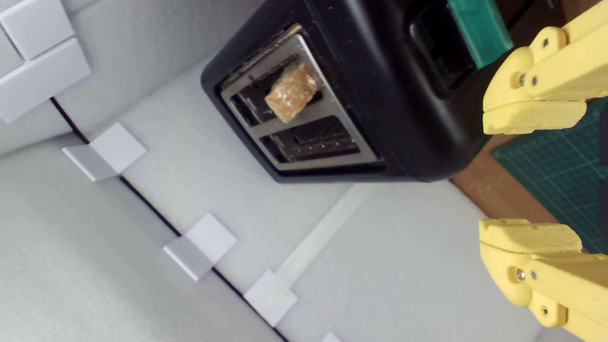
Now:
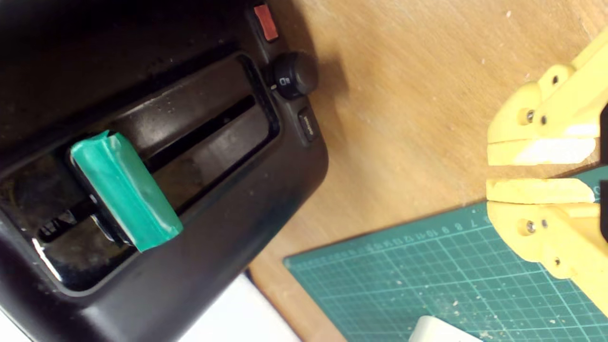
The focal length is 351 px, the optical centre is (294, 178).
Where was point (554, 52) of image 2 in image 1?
out of view
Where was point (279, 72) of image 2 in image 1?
out of view
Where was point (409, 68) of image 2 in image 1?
out of view
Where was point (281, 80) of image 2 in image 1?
out of view
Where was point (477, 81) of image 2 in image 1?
out of view
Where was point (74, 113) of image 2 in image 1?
out of view
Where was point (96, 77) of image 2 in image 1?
out of view
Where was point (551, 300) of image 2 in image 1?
out of view
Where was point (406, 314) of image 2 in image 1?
out of view
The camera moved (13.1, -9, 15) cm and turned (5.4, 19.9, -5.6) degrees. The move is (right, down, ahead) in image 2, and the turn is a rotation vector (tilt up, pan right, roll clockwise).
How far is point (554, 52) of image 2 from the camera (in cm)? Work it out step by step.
Same point in image 1: out of view, so can't triangulate
Estimated depth ≈ 22.8 cm
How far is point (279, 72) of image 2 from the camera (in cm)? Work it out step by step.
Same point in image 1: out of view, so can't triangulate
Estimated depth ≈ 27.6 cm
